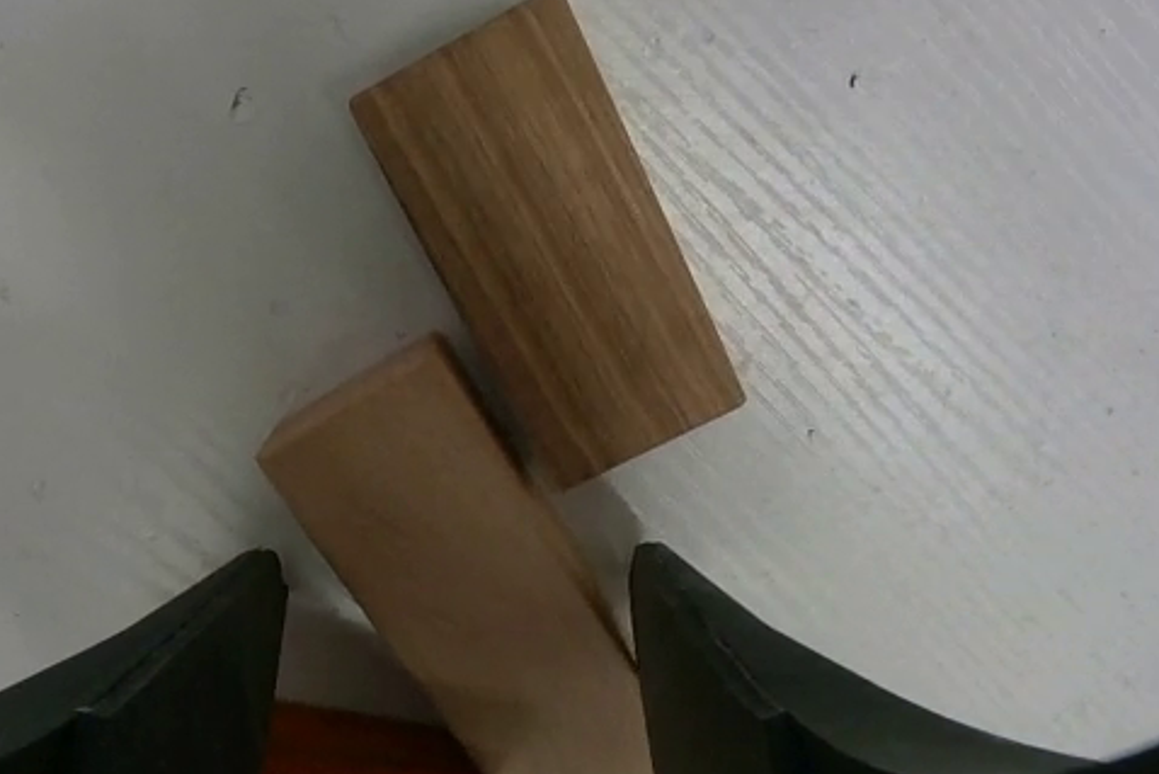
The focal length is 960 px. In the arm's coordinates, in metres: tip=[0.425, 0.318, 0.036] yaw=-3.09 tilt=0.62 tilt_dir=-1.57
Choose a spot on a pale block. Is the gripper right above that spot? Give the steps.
Pale block: at (459, 629)
Going straight down, the gripper lands at: (456, 567)
Error right in the image ≈ 0.001 m
Error up in the image ≈ -0.006 m
Image right, in the arm's axes = (cos(yaw), sin(yaw)) = (cos(-3.09), sin(-3.09)) = (-0.999, -0.052)
Image up, in the arm's axes = (-sin(yaw), cos(yaw)) = (0.052, -0.999)
Move = error right × image right + error up × image up = 0.001 × (-0.999, -0.052) + (-0.006) × (0.052, -0.999) = (-0.001, 0.006) m
Target = tip + move = (0.425, 0.318) + (-0.001, 0.006) = (0.424, 0.324) m
Length of the move = √((-0.001)² + 0.006²) = 0.006 m
Lined up (within 0.02 m)? 0.006 < 0.02, so yes
